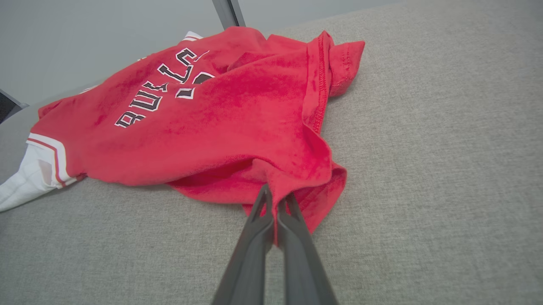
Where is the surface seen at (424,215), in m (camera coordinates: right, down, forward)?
(0.094, 0.029, 0.127)

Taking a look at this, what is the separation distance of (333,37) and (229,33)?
0.129 m

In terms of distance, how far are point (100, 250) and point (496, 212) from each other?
0.925 ft

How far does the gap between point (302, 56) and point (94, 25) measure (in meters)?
0.738

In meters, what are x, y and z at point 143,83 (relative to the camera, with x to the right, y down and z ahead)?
(-0.167, -0.111, 0.269)

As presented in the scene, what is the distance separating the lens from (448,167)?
5.45 inches

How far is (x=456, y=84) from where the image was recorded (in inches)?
6.88

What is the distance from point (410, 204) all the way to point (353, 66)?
123 mm

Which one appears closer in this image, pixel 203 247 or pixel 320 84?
pixel 203 247

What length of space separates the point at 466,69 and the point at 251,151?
0.208m

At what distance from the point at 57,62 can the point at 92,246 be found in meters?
0.882

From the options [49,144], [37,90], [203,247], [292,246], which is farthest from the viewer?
[37,90]

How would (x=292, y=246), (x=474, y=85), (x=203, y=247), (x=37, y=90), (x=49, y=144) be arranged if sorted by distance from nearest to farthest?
(x=292, y=246), (x=203, y=247), (x=474, y=85), (x=49, y=144), (x=37, y=90)

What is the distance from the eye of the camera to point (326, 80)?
0.570 ft

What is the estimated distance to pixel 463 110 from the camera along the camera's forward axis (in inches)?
6.26

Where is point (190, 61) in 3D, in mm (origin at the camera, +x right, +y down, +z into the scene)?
(-101, -135, 261)

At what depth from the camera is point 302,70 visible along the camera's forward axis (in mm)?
188

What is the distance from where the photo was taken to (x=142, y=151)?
19.6 cm

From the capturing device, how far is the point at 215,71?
23.8cm

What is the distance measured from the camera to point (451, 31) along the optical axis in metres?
0.217

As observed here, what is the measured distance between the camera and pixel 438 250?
0.116 meters

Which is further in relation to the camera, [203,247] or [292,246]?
[203,247]
